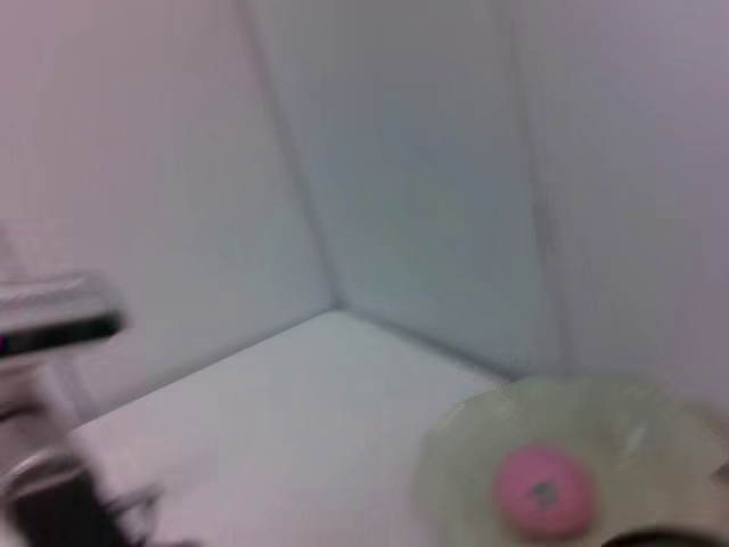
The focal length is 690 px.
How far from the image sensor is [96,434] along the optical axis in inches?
31.34

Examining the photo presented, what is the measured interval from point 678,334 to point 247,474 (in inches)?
15.71

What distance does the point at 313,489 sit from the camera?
0.612m

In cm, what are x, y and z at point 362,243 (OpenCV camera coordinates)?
(-1.1, -3.9, 83.8)

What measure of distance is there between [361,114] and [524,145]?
0.719 feet

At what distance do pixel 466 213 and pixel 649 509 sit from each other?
0.293 m

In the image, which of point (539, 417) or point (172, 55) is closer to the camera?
point (539, 417)

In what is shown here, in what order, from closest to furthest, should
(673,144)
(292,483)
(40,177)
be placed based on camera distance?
(673,144) → (292,483) → (40,177)

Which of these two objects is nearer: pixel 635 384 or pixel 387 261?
pixel 635 384

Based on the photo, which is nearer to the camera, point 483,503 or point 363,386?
point 483,503

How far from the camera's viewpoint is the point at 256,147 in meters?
0.868

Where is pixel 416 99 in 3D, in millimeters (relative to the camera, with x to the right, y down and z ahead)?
(40, -160, 630)

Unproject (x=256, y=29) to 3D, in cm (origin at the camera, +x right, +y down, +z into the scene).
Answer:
(-13.5, -28.8, 81.2)

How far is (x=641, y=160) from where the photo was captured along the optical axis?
1.528ft

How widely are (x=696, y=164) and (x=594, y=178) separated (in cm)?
8.2

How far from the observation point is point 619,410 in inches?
21.78

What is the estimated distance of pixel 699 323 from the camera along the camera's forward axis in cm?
48.5

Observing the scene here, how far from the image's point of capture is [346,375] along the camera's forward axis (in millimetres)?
792

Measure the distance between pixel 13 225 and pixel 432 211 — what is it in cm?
45.3

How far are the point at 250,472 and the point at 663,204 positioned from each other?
0.435 m

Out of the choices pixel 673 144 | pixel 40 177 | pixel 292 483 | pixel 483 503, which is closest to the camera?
pixel 673 144

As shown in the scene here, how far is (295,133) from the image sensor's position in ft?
2.788

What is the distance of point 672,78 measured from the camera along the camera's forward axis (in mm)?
423
